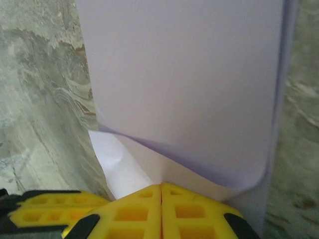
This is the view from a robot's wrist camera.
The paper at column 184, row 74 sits 2.8 inches from the camera.
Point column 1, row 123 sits 19.8 inches from the camera.
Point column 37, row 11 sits 6.2 inches from the camera.
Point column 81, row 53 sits 4.8 inches from the camera.
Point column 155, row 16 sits 2.9 inches from the camera.
